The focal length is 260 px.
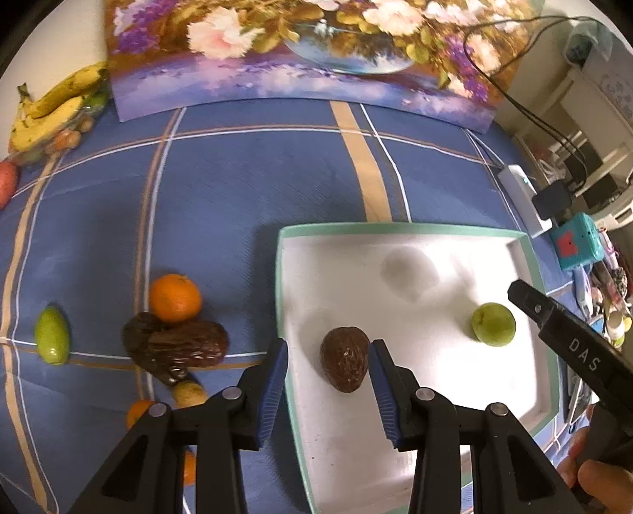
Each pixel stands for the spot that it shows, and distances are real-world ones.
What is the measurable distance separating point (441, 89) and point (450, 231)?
0.240m

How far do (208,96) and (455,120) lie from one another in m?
0.362

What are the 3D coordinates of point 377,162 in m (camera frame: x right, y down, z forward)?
(0.061, -0.098, 0.245)

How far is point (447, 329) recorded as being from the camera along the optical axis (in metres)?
0.192

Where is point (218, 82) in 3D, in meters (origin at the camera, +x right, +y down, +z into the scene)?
(-0.118, -0.211, 0.237)

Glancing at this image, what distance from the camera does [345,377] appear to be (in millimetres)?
145

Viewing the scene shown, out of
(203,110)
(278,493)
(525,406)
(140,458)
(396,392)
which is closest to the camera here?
(140,458)

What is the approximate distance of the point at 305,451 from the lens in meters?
0.139

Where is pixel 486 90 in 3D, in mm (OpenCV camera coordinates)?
(262, -272, 272)

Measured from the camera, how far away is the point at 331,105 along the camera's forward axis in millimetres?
285

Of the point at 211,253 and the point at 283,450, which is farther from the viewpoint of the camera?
the point at 211,253

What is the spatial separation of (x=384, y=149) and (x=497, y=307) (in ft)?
0.650

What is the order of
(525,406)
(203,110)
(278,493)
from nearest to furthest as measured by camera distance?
(278,493) → (525,406) → (203,110)

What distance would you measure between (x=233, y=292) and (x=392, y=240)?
135mm

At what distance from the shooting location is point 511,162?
34.2 centimetres

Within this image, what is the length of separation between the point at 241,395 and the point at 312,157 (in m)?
0.216

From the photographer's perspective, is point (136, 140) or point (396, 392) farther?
point (136, 140)

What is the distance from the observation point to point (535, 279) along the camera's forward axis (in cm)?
21.6

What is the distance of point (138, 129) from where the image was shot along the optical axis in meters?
0.226

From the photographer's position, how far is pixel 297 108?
0.270 metres

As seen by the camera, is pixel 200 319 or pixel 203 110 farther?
pixel 203 110

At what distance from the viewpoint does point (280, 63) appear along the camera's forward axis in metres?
0.235

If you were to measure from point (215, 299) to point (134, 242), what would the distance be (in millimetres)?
92
